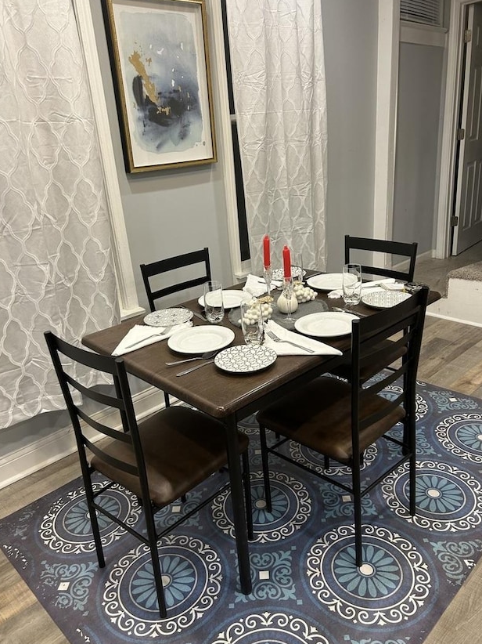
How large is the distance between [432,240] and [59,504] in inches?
165

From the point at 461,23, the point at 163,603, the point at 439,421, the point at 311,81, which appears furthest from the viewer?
the point at 461,23

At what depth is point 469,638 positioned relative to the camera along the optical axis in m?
1.48

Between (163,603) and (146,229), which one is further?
(146,229)

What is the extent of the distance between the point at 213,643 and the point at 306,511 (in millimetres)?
640

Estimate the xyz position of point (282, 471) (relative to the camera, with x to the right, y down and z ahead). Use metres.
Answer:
(0.19, 0.68, 2.27)

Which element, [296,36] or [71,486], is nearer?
[71,486]

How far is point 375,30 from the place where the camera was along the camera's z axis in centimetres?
365

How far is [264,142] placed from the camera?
2903mm

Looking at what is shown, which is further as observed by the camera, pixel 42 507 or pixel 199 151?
pixel 199 151

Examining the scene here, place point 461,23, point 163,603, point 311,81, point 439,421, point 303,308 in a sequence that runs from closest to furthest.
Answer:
1. point 163,603
2. point 303,308
3. point 439,421
4. point 311,81
5. point 461,23

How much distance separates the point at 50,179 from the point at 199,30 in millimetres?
1173

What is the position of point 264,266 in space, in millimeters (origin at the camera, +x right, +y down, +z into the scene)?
(98, -227, 2024)

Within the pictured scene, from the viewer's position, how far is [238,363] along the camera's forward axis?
159cm

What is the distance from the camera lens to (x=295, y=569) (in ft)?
5.77

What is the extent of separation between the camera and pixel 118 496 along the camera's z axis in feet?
7.25

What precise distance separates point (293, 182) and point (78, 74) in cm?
147

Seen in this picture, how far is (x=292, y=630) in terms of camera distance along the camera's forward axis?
155cm

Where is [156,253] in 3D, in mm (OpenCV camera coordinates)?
(-466, -376, 2696)

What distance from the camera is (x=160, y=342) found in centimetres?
184

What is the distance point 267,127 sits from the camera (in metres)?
2.92

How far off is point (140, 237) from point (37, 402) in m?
0.97

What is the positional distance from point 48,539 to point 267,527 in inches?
35.2
